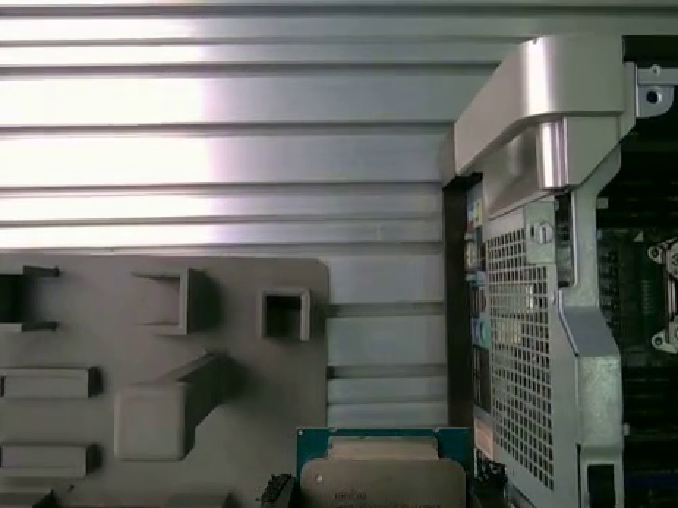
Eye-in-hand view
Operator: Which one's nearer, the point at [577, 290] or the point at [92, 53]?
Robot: point at [577, 290]
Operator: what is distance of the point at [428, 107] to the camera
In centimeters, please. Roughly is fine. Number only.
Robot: 38
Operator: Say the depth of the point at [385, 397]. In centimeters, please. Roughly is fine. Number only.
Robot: 37
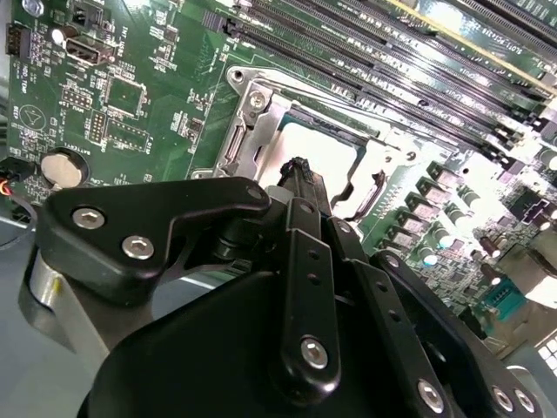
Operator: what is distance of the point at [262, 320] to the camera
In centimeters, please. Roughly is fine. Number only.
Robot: 7
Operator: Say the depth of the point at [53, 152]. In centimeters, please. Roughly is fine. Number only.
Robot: 17
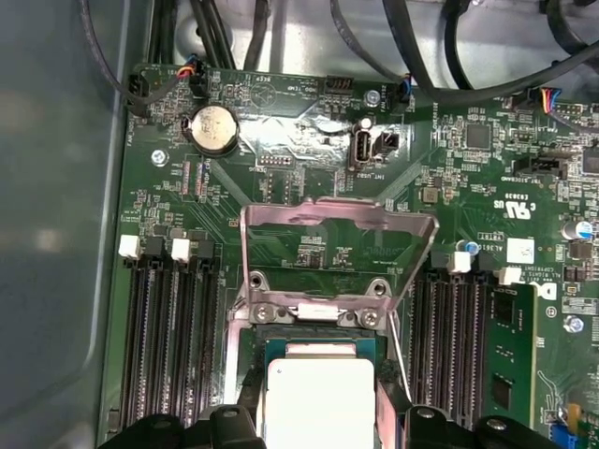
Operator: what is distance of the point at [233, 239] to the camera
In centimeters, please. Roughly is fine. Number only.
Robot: 17
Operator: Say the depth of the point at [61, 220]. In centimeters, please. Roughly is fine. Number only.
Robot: 13
